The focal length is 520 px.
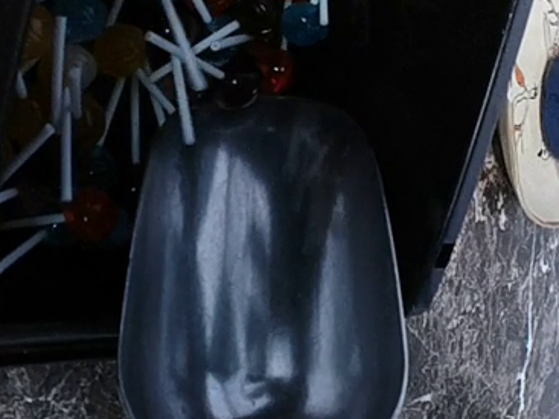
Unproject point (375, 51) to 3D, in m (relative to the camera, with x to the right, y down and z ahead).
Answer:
(0.028, -0.047, 0.148)

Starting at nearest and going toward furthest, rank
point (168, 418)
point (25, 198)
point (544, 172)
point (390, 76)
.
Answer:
point (168, 418), point (25, 198), point (390, 76), point (544, 172)

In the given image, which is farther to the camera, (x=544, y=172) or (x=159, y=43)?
(x=544, y=172)

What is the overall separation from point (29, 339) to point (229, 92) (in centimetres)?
8.0

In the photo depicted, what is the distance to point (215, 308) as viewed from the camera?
0.378 feet

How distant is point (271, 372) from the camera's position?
0.109 metres

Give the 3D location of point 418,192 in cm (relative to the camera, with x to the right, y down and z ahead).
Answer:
(3.7, -0.5, 13.7)

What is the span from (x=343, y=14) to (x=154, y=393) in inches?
4.84

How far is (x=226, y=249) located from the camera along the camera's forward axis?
0.400 ft

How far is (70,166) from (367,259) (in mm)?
74

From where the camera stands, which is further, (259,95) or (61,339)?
(259,95)

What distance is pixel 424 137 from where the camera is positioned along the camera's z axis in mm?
136

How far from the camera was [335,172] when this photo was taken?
0.132m

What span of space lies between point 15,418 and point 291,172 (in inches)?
4.49

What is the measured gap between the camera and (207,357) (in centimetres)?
11.0

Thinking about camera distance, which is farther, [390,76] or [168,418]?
[390,76]

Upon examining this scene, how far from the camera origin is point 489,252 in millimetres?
325

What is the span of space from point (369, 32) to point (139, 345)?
0.359ft

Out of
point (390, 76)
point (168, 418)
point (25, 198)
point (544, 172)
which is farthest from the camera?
point (544, 172)

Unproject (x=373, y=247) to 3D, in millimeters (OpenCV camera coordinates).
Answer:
(22, 9, 120)

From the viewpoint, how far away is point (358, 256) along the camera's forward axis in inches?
4.73

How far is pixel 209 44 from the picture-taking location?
0.445 feet

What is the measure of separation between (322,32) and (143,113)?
0.196 ft
